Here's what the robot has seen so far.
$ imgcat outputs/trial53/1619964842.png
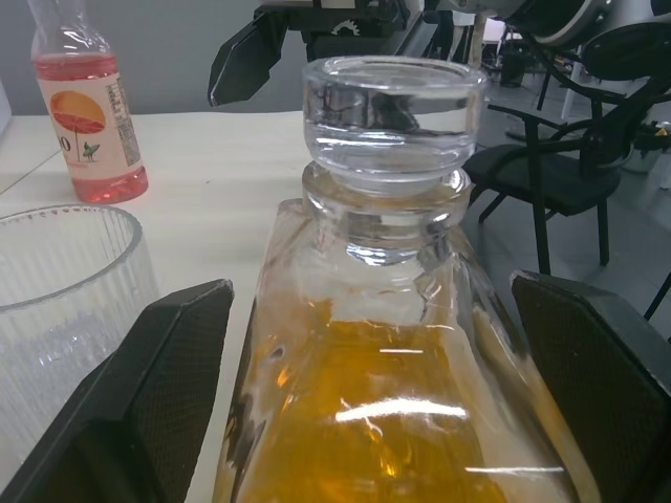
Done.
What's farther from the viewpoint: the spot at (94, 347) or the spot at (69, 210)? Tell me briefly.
I'd go with the spot at (69, 210).
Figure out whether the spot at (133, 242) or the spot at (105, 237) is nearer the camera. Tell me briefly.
The closer one is the spot at (133, 242).
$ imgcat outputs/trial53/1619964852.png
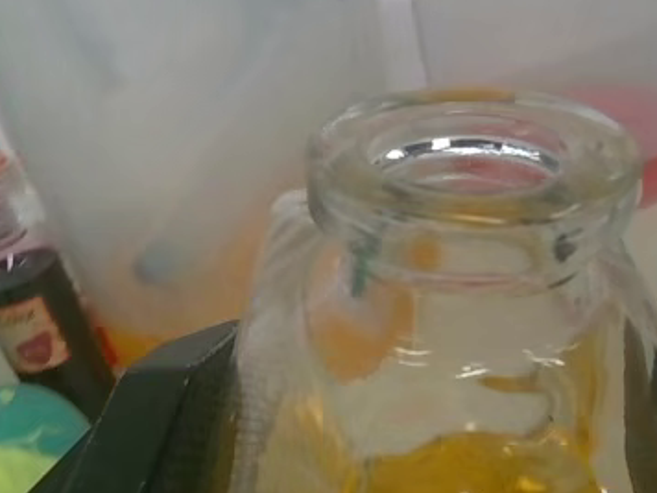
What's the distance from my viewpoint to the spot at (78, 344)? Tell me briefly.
I'd estimate 334 millimeters.
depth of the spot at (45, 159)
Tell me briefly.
Maybe 286 millimeters.
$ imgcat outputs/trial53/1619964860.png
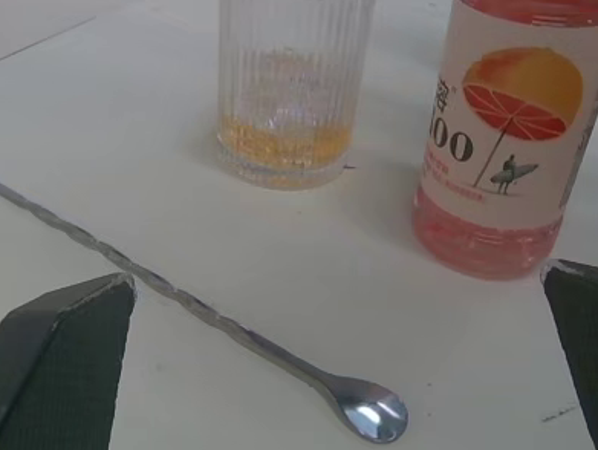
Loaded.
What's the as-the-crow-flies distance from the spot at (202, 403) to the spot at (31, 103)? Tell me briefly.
Around 219 millimeters, point to point.
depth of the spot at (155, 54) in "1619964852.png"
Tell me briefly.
About 252 millimeters.
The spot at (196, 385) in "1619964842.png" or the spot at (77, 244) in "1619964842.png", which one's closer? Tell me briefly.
Closer: the spot at (196, 385) in "1619964842.png"
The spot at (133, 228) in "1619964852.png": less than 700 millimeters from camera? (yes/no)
Yes
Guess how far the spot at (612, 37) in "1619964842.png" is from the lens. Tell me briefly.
I'd estimate 276 millimeters.
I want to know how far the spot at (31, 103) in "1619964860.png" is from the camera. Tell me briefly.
Its depth is about 331 millimeters.
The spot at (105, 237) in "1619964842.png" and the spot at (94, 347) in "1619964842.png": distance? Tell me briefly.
Just about 55 millimeters.
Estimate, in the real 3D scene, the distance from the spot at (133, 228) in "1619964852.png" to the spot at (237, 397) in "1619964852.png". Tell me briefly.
They're about 224 millimeters apart.
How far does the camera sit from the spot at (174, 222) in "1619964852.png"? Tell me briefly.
Approximately 284 millimeters.
